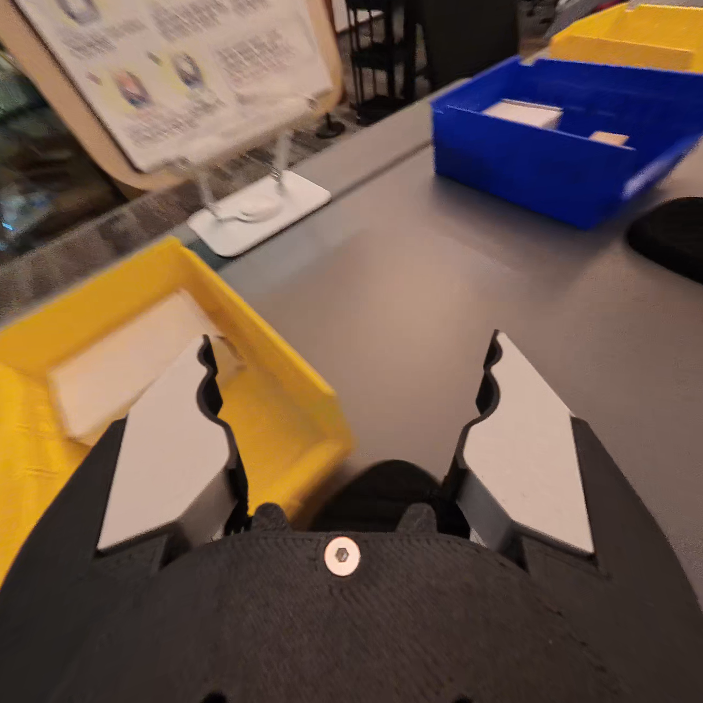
Question: Checking: how far is pixel 160,499 from my camera right now?
Answer: Around 6.3 centimetres.

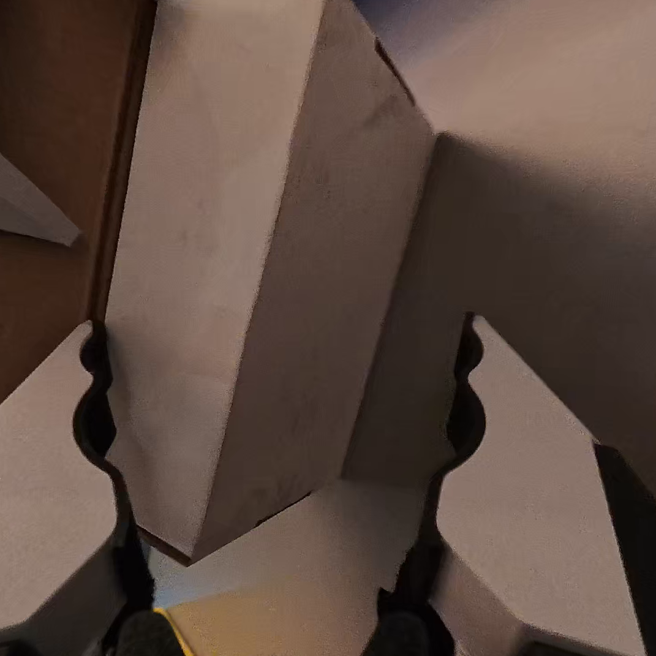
Question: Checking: how far is pixel 625,475 from my camera right now?
Answer: Around 8.4 centimetres.

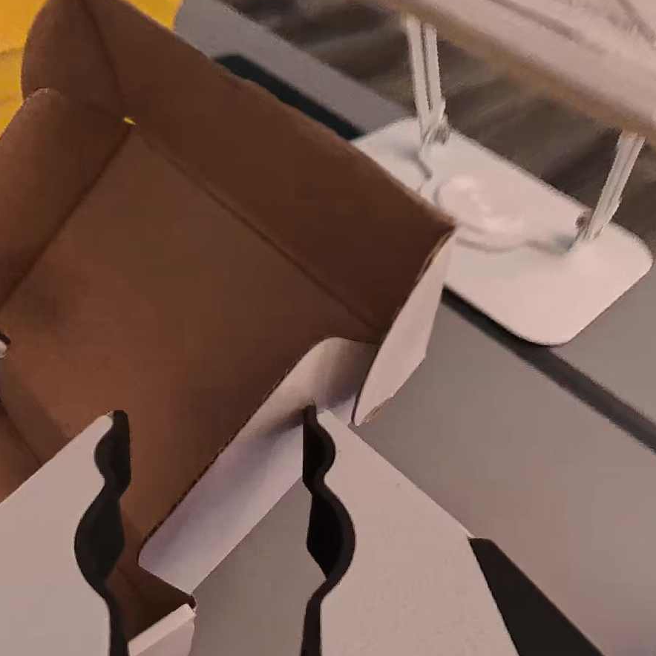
Question: Checking: how far is pixel 79,427 from my camera right now?
Answer: Around 20.4 centimetres.

